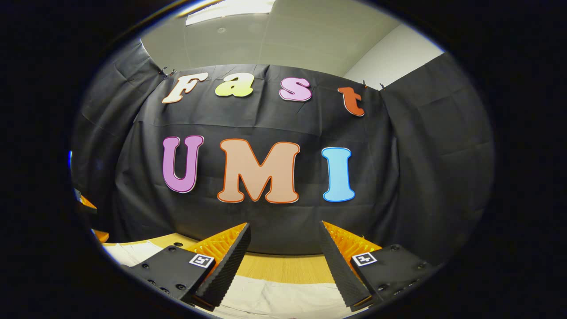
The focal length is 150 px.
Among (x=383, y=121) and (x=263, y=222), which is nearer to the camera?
(x=263, y=222)

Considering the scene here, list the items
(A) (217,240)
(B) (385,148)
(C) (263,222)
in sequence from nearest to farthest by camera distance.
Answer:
1. (A) (217,240)
2. (C) (263,222)
3. (B) (385,148)

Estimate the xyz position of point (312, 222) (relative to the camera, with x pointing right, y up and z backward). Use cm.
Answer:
(12.8, -30.9, -59.5)

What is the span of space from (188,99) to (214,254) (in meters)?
0.94

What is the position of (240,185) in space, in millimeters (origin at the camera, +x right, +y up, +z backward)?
(-194, -115, -600)

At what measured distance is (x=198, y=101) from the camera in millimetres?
650

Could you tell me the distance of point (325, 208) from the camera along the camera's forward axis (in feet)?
2.00

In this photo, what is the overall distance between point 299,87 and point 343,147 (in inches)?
19.88

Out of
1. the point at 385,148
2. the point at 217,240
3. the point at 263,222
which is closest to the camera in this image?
the point at 217,240

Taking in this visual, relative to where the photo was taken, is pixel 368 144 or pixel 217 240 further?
pixel 368 144

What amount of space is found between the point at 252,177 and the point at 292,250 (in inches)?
17.61

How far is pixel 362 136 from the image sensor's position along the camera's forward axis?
0.75m

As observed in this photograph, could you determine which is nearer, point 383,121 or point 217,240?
point 217,240

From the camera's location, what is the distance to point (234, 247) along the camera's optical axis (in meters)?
0.10

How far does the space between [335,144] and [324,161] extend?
0.13 meters

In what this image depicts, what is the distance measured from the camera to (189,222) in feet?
1.87

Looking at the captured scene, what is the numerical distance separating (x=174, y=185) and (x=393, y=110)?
1588 millimetres

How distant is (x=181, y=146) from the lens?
23.11 inches

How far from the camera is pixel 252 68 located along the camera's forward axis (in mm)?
772

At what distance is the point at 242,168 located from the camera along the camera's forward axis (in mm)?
611

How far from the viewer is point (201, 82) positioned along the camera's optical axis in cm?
68.8

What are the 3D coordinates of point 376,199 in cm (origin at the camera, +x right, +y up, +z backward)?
(51.6, -22.9, -65.2)

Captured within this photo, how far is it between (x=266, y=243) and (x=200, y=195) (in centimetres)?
41.1
